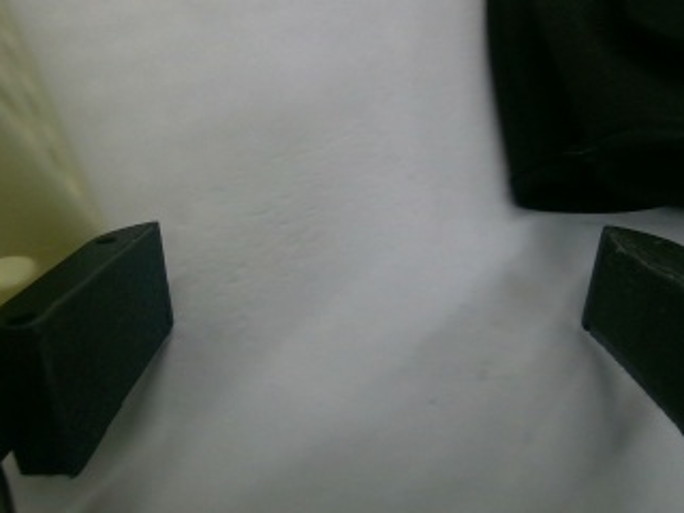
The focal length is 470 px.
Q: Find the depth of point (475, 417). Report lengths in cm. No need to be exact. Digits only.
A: 9
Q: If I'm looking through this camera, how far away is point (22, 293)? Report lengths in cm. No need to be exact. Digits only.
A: 6
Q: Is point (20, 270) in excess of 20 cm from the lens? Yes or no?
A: No
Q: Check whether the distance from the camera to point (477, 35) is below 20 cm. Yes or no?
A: Yes
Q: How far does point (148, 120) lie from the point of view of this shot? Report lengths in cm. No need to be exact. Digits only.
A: 12
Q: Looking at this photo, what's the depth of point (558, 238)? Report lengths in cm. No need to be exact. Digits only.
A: 11
